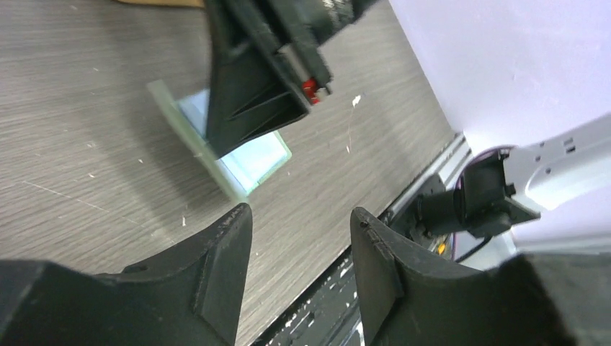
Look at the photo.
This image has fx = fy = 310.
What's the range from the camera to the holder at x=252, y=155 in mm? Answer in JSON.
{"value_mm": 294}
Judging from the image, how far is the surface at x=429, y=213 from the holder at x=252, y=155 in mm? Answer in JSON.
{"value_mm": 275}
Along the viewing direction, how far away is the surface at x=166, y=200 in mm? Answer in JSON.
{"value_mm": 243}
I want to know how far the surface at x=257, y=38 is from the camera. In mm, please. Answer in JSON.
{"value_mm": 164}
how far behind the surface at x=156, y=61, depth-wise, is the surface at x=504, y=66 in mm? Answer in JSON.
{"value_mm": 311}
Which has the larger depth value, the surface at x=429, y=213 or the surface at x=210, y=117? Answer in JSON.
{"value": "surface at x=429, y=213"}
depth of the surface at x=26, y=73
In mm, please. Answer in JSON.
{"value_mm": 208}
Tell me the distance between the surface at x=166, y=200 and the surface at x=26, y=73. In mm, please. Answer in JSON.
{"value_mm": 124}
